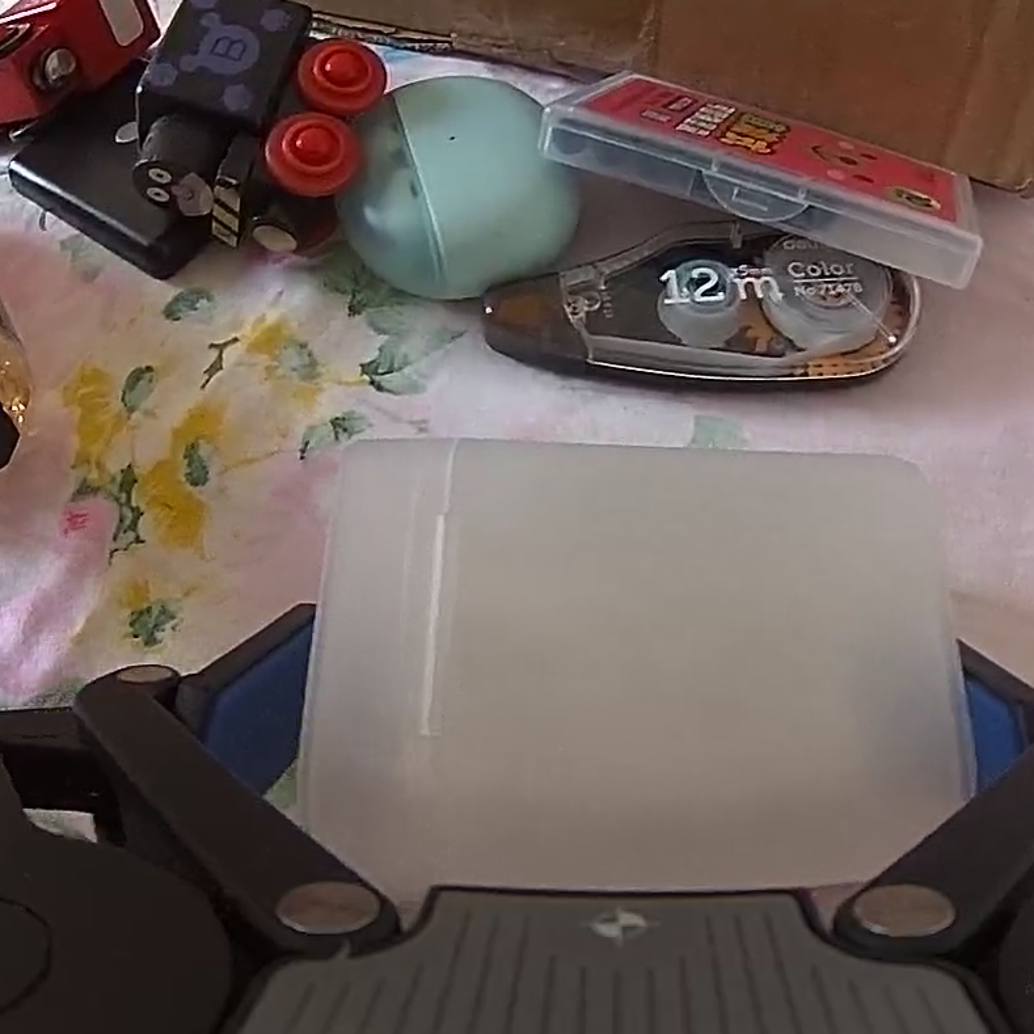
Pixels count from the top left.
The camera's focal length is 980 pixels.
> Suppose a robot drags the correction tape a little to the left. Relative to the image, is that toward the centre or away from the centre?
a) toward the centre
b) away from the centre
a
> If the image were cropped to keep only x >= width / 2, would the correction tape be cut out?
a) no
b) yes
a
